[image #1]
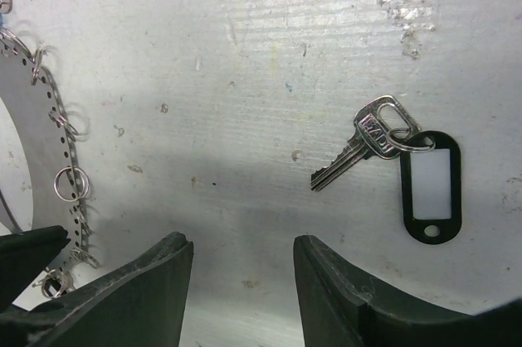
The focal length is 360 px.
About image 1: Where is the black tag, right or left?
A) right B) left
A
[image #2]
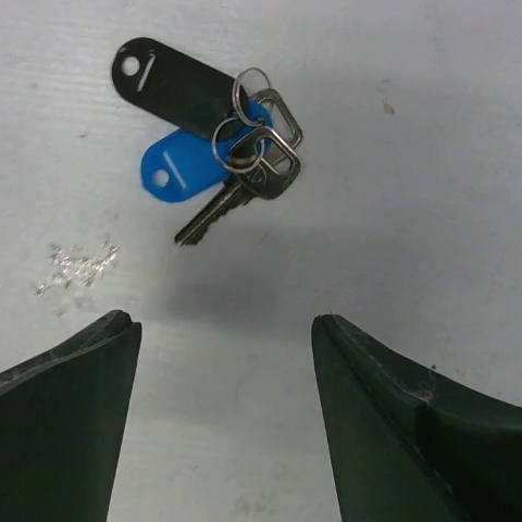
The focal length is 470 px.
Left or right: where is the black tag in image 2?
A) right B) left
B
